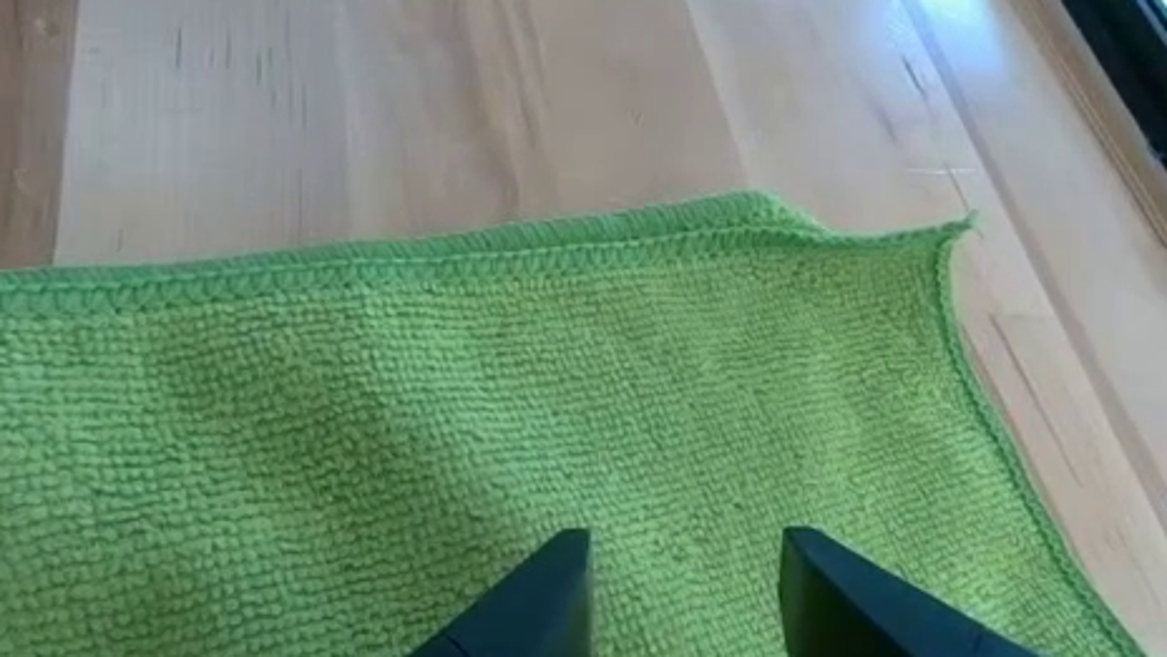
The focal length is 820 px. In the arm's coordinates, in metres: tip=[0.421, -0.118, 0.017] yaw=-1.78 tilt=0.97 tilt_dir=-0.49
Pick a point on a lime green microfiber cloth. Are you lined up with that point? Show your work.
Lime green microfiber cloth: pixel (177, 479)
Spot straight below the gripper: (613, 624)
Gap right in the picture ≈ -0.068 m
Gap up in the picture ≈ 0.012 m
Picture right, in the arm's axes = (cos(yaw), sin(yaw)) = (cos(-1.78), sin(-1.78)) = (-0.208, -0.978)
Picture up, in the arm's axes = (-sin(yaw), cos(yaw)) = (0.978, -0.208)
Move = gap right × picture right + gap up × picture up = -0.068 × (-0.208, -0.978) + 0.012 × (0.978, -0.208) = (0.026, 0.064) m
Goal = tip + move = (0.421, -0.118) + (0.026, 0.064) = (0.447, -0.054) m
Length of the move = √(0.026² + 0.064²) = 0.069 m
Lined up (within 0.02 m)? 0.069 ≥ 0.02, so no
